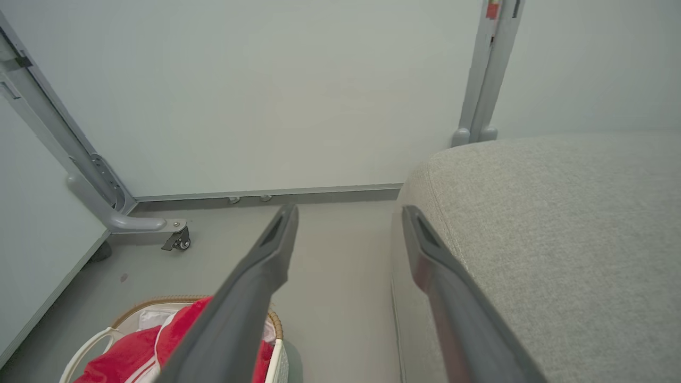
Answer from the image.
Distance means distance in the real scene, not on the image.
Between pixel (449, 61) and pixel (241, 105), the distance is 0.464 metres.
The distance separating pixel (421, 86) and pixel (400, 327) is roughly 0.474 metres.
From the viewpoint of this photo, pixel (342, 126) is 0.629 metres away.
